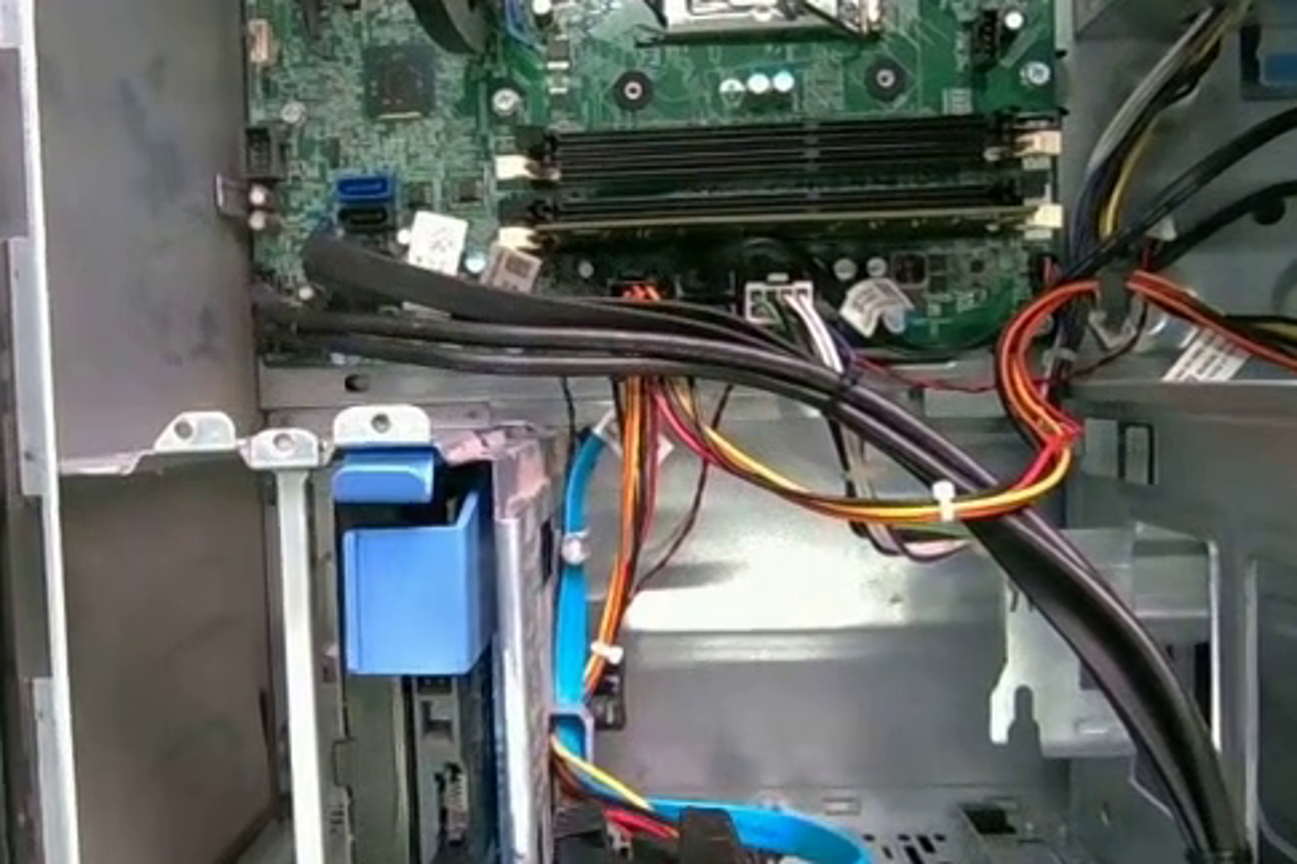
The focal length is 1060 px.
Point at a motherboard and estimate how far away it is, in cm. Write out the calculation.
Location: (707, 38)
Edge pixels: (250, 62), (1054, 62)
Size in pixels = 1054 - 250 = 804 px
Real size ≈ 24.3 cm
Depth = focal length * real size / size in pixels = 1060 * 24.3 / 804 = 32.0 cm
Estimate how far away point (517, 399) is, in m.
0.336
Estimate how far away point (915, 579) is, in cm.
33.6
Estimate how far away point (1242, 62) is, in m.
0.314
